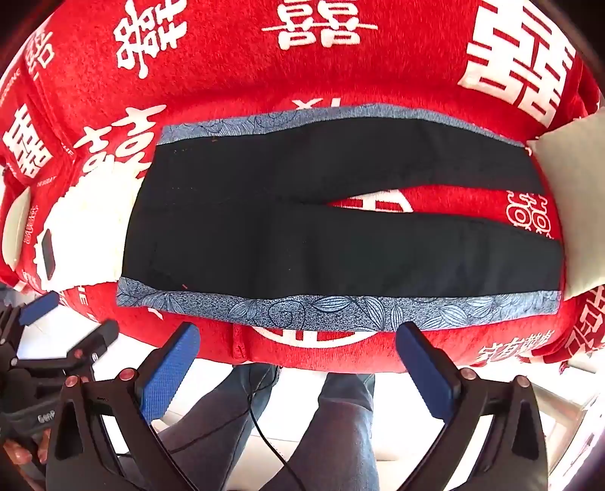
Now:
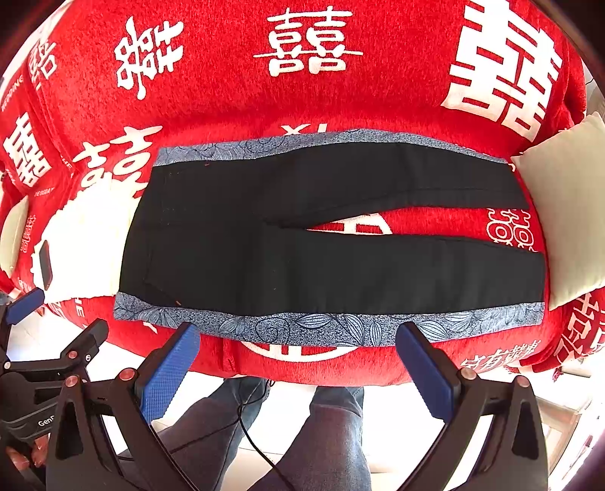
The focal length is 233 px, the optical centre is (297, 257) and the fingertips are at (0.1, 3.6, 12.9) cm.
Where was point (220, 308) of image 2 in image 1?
[230, 292]
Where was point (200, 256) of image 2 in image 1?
[207, 236]
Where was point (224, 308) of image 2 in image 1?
[234, 291]
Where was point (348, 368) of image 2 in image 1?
[366, 355]
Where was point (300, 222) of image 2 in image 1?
[316, 198]
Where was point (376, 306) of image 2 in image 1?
[398, 289]
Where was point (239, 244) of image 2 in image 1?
[250, 223]
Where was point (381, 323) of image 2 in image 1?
[402, 307]
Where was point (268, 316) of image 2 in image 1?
[282, 299]
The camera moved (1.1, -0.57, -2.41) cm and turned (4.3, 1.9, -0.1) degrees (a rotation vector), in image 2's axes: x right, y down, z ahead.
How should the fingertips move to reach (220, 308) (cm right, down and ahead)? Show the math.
In image 1: (230, 292)
Lens distortion: small
Corrected for the turn = (230, 292) rotated by (-4.3, -1.9, 0.1) degrees = (220, 310)
Shift in y = 310 - 308 = 2 px, too small to triangulate
Estimated depth ≈ 32.6 cm
Right of the camera ≈ -11.4 cm
Down from the camera ≈ 7.6 cm
Offset = (right, down, depth) - fingertips = (-11.4, 7.6, 32.6) - (0.1, 3.6, 12.9) = (-11.5, 4.0, 19.7) cm
Between the fingers? no
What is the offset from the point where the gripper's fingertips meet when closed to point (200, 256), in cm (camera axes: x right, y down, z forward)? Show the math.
In image 1: (207, 236)
Lens distortion: small
Corrected for the turn = (207, 236) rotated by (-4.3, -1.9, 0.1) degrees = (198, 253)
Shift in y = 253 - 256 = -3 px, too small to triangulate
Estimated depth ≈ 34.7 cm
Right of the camera ≈ -15.4 cm
Down from the camera ≈ -0.2 cm
Offset = (right, down, depth) - fingertips = (-15.4, -0.2, 34.7) - (0.1, 3.6, 12.9) = (-15.5, -3.8, 21.8) cm
Between the fingers? no
